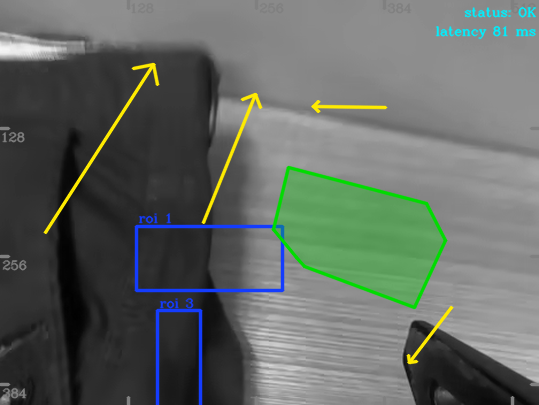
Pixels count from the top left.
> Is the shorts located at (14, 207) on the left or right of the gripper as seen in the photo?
left
